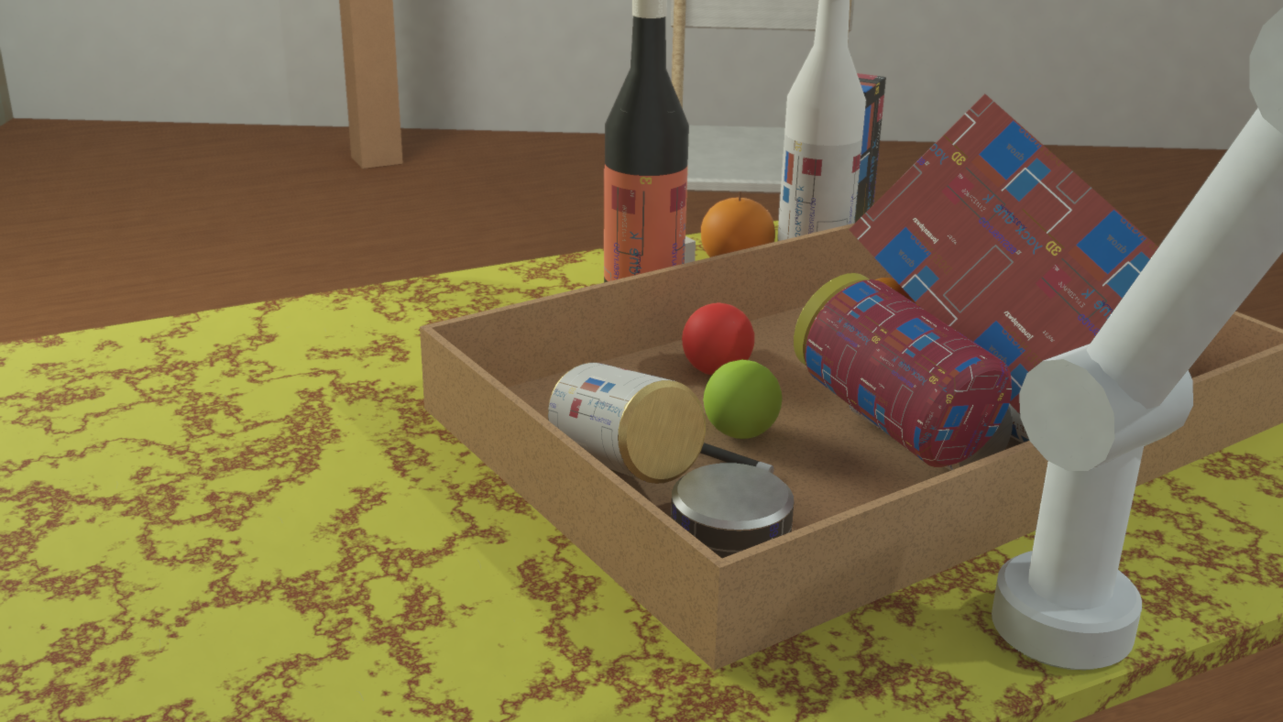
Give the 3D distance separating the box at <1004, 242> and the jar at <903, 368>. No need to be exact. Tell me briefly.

Best guess: 15 cm.

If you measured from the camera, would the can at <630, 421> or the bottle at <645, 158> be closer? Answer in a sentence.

The closer one is the can.

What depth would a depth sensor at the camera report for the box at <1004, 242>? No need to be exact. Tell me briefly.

About 100 cm from the camera.

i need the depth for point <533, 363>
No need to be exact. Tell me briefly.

About 115 cm from the camera.

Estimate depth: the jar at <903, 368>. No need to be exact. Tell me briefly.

93 cm, roughly.

